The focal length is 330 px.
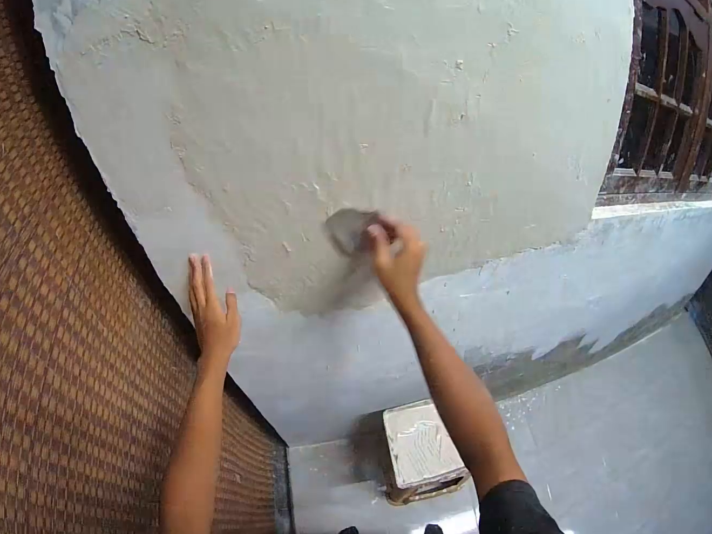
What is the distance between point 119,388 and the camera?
0.461 metres

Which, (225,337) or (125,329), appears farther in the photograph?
(125,329)

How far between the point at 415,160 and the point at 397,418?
87.2 centimetres

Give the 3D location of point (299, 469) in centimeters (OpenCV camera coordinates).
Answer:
(-23.5, 93.4, 131.1)

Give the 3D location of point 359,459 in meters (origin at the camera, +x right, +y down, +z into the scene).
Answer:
(0.042, 0.863, 1.314)

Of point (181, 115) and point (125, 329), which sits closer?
point (181, 115)

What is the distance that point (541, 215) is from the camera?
1.997ft

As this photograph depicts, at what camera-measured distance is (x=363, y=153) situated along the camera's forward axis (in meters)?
0.447

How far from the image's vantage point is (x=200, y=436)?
360 mm

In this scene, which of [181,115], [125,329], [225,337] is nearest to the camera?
[181,115]

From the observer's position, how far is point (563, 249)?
0.704 m

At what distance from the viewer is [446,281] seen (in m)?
0.698

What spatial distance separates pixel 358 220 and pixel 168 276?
35.1cm

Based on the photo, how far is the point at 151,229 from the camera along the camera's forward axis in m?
0.454

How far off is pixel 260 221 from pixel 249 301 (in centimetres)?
19.9

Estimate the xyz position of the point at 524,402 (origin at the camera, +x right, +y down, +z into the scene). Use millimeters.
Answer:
(946, 715, 1539)

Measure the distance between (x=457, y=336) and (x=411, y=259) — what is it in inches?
18.99

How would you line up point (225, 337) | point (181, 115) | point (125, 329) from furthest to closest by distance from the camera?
point (125, 329) > point (225, 337) > point (181, 115)

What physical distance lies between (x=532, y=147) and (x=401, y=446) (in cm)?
95.1

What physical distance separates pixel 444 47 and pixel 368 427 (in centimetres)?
131.1

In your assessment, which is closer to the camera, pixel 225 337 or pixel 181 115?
pixel 181 115

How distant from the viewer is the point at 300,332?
73.3 cm

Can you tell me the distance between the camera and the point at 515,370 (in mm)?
1237
